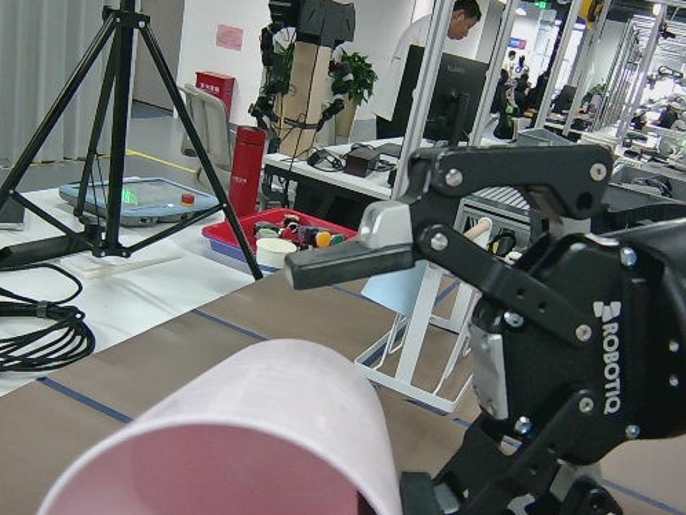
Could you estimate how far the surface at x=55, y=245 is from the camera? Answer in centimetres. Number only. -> 108.8
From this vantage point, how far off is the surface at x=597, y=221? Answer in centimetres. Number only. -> 23.0
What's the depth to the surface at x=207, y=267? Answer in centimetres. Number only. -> 119.9
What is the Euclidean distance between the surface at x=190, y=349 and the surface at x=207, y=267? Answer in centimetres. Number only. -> 46.1
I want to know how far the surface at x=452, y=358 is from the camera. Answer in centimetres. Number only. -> 77.4
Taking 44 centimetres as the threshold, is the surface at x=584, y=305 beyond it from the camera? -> no
